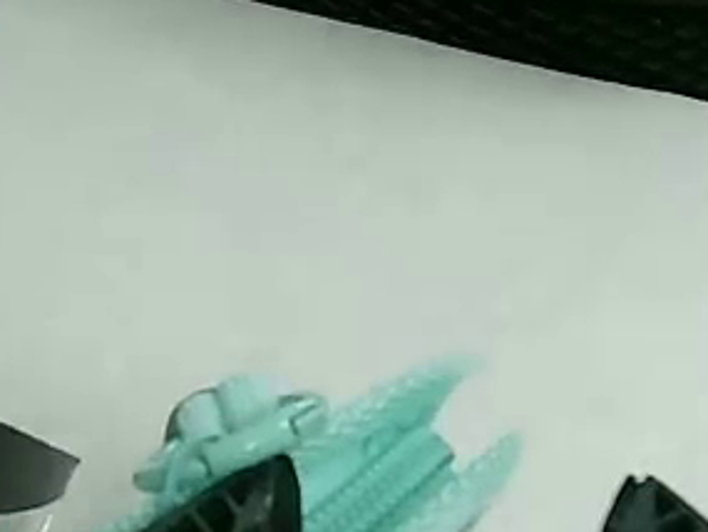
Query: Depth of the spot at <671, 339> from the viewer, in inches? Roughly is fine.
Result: 12 in
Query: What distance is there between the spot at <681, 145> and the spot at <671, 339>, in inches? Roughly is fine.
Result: 3 in
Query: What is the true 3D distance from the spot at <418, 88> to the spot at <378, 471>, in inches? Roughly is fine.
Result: 8 in
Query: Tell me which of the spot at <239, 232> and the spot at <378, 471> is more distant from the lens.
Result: the spot at <239, 232>
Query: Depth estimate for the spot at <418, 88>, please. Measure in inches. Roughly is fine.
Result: 14 in
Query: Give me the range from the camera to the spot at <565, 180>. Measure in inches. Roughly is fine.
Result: 13 in
